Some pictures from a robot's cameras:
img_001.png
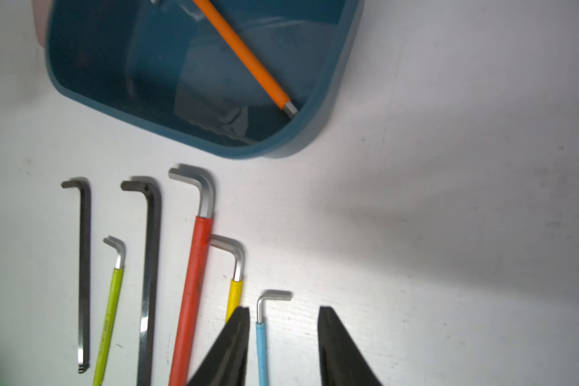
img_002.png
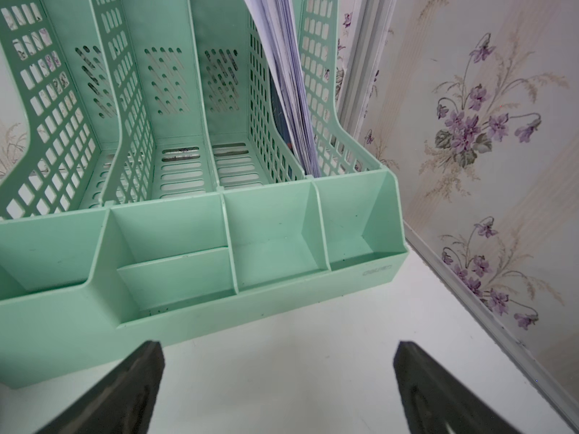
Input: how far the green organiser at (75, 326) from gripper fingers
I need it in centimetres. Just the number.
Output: 13.2
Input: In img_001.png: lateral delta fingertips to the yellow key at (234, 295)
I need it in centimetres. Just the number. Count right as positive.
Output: -3.7
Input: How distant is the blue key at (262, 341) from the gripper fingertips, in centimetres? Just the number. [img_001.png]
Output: 10.0
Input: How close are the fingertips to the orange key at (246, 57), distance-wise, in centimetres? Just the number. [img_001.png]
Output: 17.4
